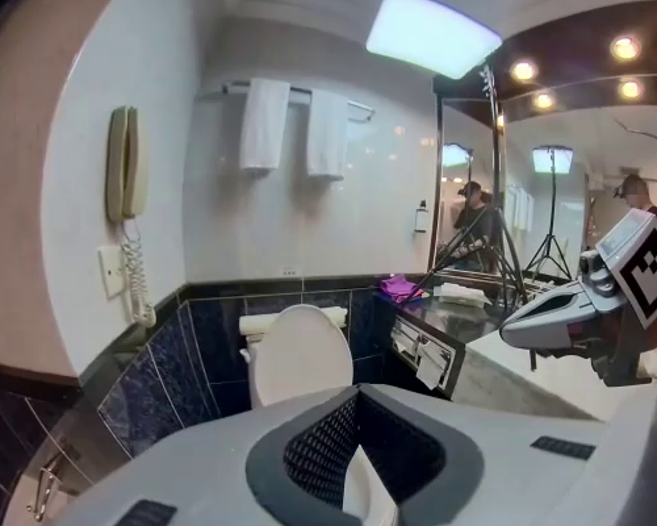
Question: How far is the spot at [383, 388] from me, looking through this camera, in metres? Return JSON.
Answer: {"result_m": 0.088}

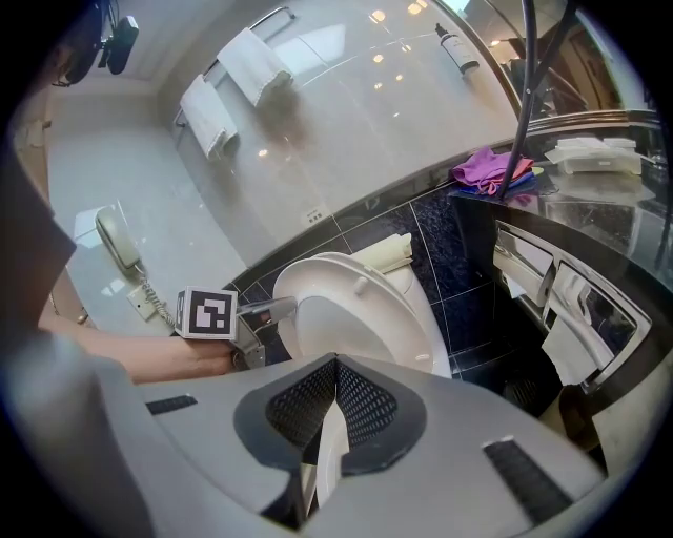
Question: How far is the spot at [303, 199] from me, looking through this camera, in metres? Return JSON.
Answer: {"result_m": 0.471}

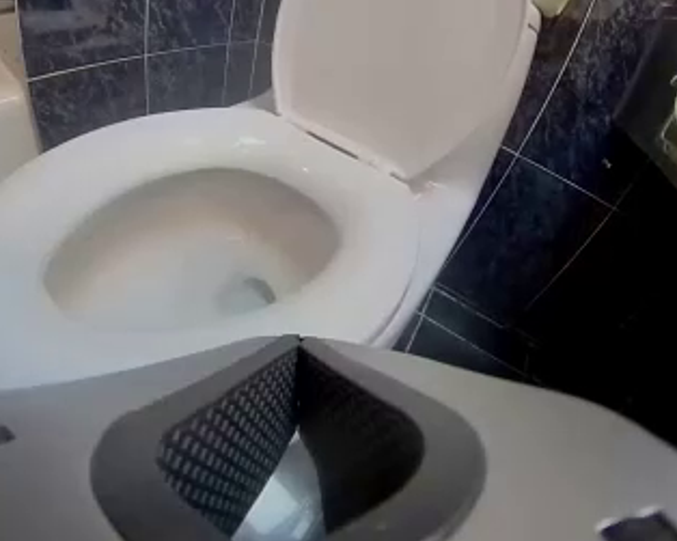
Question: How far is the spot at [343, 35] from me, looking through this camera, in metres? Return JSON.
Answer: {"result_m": 0.379}

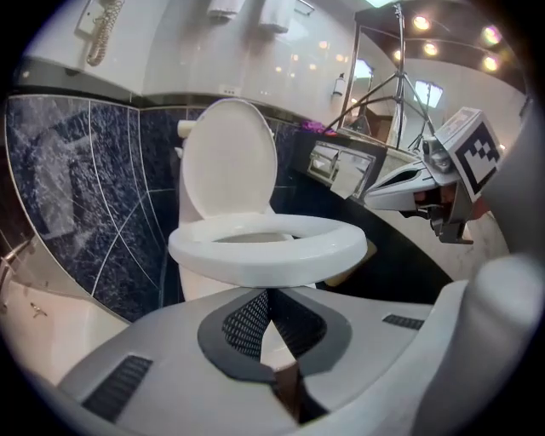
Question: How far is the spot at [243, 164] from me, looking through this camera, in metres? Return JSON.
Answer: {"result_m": 0.458}

